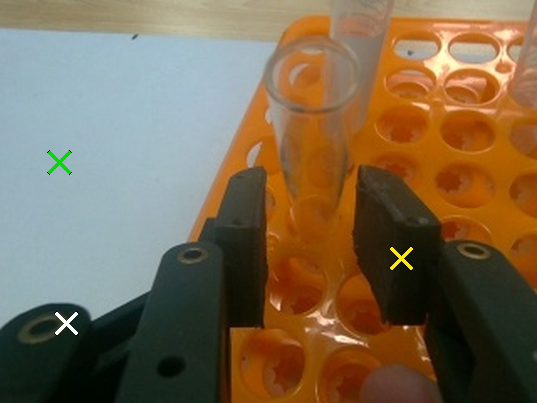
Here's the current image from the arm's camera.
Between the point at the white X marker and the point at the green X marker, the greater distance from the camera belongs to the point at the green X marker.
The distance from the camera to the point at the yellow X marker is 7.5 centimetres.
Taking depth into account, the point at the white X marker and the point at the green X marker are 19.6 centimetres apart.
